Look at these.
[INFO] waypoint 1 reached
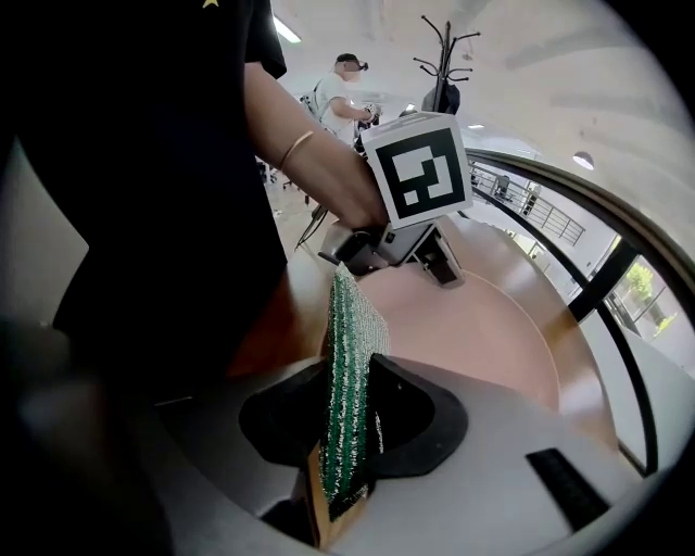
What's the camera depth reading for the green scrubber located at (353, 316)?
about 10.4 centimeters
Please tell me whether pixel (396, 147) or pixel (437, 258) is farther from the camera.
pixel (437, 258)
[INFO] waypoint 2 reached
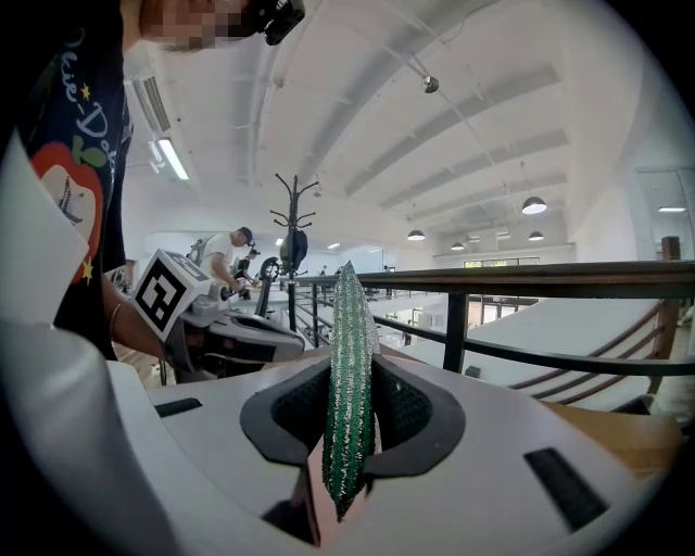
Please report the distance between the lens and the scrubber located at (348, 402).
about 7.2 centimeters
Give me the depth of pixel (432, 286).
about 52.7 centimeters
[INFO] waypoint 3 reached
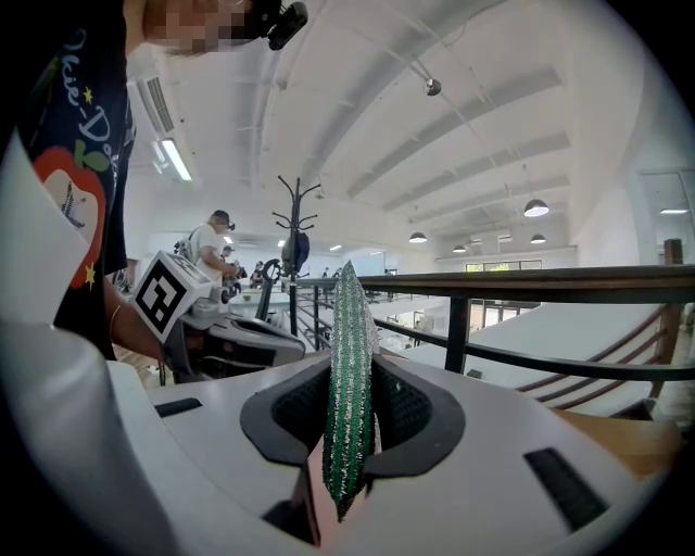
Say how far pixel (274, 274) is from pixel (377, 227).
about 447.9 centimeters
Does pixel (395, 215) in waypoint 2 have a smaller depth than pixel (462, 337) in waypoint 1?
no
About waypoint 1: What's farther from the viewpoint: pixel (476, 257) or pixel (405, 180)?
pixel (476, 257)
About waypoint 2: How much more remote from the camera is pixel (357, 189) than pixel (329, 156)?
about 128.0 centimeters
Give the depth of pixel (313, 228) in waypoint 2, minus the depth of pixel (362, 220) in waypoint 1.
421.5 centimeters
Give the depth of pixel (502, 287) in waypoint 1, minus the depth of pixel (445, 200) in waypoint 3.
-417.3 centimeters
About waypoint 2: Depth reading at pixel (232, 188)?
about 338.8 centimeters
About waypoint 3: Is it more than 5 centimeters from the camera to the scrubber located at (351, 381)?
yes
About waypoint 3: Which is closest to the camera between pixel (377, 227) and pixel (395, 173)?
pixel (395, 173)
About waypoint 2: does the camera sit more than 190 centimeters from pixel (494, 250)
yes
